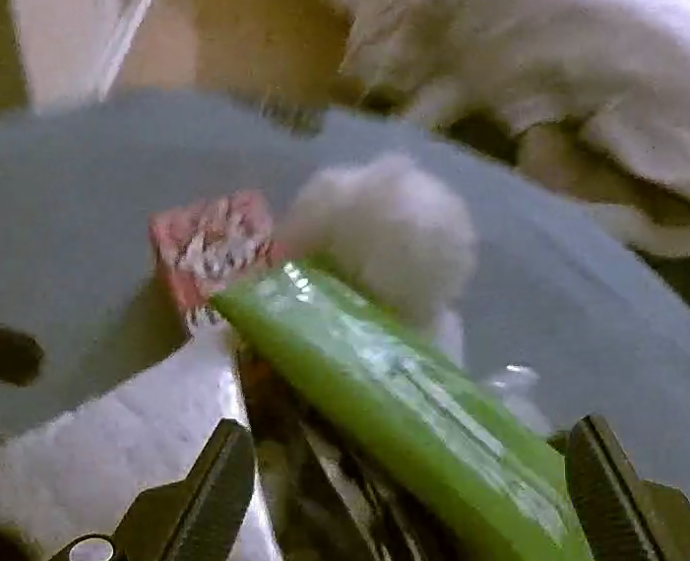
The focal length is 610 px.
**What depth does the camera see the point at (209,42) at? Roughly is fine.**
144 centimetres

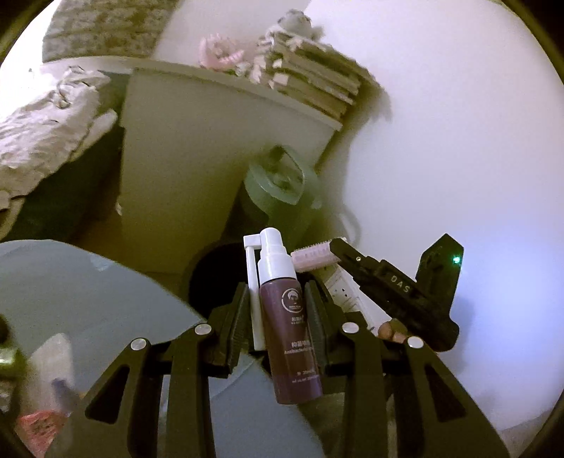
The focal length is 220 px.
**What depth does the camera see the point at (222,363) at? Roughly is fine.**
6 centimetres

